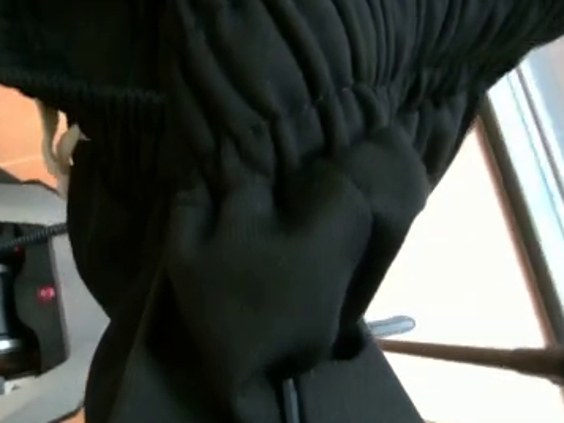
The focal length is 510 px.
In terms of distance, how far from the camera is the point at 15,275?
36.43 inches

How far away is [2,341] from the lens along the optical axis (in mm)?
900

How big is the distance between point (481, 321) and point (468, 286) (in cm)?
8.3

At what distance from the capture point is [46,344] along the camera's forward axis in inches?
34.76

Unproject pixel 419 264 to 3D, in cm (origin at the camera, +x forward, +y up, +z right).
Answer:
(126.7, -12.6, 31.6)

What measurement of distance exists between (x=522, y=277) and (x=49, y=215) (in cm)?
107.5

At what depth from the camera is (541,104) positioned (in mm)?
1361

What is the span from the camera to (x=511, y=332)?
4.148ft

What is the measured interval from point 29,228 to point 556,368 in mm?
854

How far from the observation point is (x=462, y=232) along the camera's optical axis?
1296 millimetres

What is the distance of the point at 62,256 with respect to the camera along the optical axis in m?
0.91

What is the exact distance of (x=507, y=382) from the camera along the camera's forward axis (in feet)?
4.28

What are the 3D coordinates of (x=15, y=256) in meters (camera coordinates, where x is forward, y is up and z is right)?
(0.927, -0.088, -0.520)

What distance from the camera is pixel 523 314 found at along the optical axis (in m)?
1.28

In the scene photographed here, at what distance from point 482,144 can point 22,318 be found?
44.63 inches

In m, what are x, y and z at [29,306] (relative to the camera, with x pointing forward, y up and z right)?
(0.895, -0.181, -0.475)
